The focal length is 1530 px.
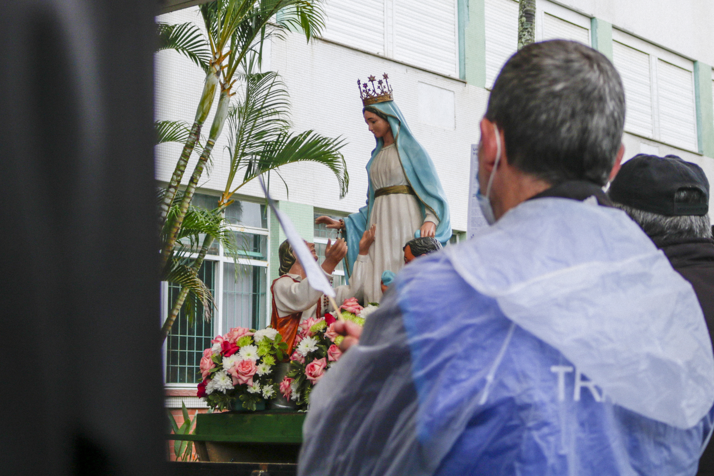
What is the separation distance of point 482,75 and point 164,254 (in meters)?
26.2

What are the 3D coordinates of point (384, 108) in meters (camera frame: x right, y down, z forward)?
(0.19, -0.87, 10.32)

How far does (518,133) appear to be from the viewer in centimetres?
252

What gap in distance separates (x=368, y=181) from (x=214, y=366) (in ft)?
11.2

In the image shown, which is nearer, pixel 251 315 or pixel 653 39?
pixel 251 315

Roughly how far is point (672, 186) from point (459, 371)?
196cm

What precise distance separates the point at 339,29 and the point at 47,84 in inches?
901

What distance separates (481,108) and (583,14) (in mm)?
4572

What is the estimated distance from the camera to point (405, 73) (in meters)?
25.3

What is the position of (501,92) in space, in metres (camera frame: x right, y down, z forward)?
(0.24, -0.24, 2.58)

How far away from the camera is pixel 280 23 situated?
16.9 metres

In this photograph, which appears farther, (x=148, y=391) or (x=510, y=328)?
(x=510, y=328)

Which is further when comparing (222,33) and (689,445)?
(222,33)

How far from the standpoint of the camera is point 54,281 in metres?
1.29

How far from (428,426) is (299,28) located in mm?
20611

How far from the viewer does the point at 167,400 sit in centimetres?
143

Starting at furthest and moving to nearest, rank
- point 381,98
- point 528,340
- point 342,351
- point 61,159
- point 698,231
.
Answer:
1. point 381,98
2. point 698,231
3. point 342,351
4. point 528,340
5. point 61,159

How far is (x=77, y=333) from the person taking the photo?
130 centimetres

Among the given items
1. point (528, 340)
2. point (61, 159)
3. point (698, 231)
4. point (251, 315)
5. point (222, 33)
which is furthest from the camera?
point (251, 315)

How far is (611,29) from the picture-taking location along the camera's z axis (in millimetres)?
31812

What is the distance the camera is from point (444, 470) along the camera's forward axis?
2.27m

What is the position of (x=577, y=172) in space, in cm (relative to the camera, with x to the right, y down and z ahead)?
(37, -11, 255)

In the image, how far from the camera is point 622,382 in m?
2.32
